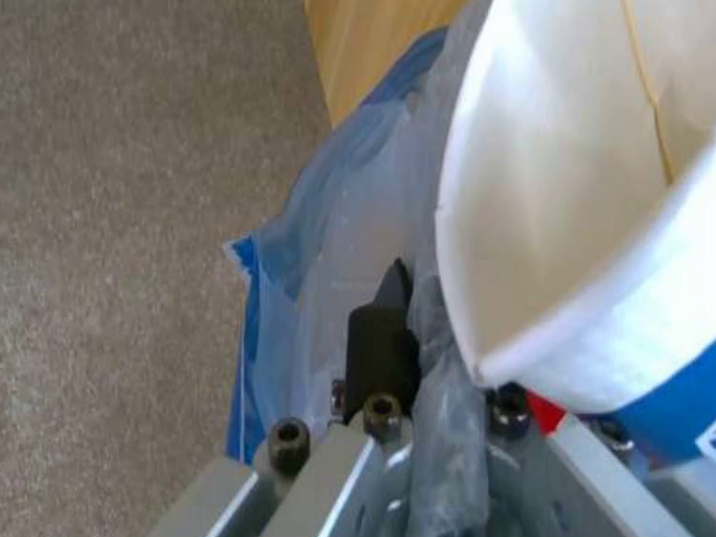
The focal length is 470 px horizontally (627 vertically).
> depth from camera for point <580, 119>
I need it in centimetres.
Approx. 12.1 cm.
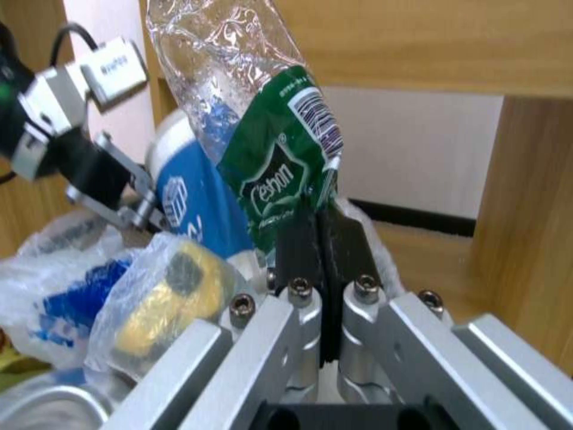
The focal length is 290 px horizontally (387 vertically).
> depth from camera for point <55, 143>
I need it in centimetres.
Approx. 18.4 cm.
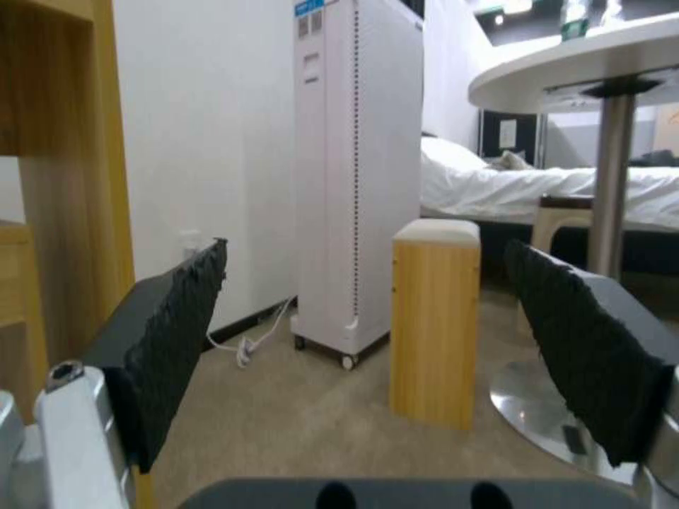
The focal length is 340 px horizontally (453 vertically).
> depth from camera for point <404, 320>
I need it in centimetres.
Approx. 98.1 cm.
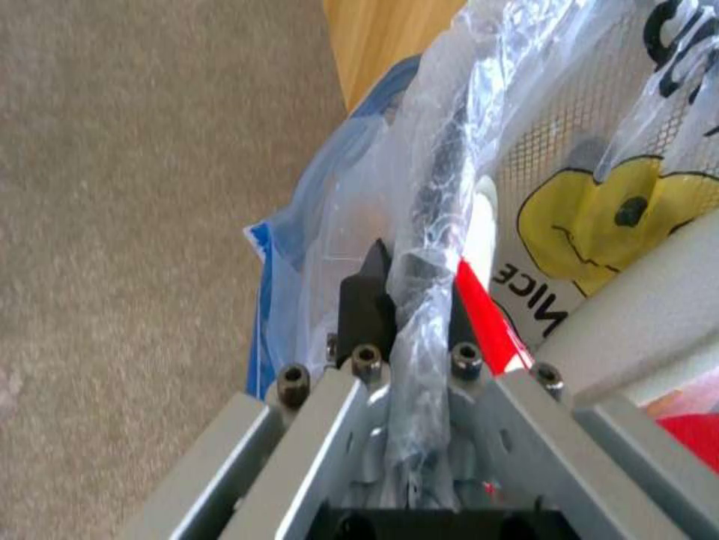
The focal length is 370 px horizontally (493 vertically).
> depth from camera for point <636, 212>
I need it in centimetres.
Approx. 19.6 cm.
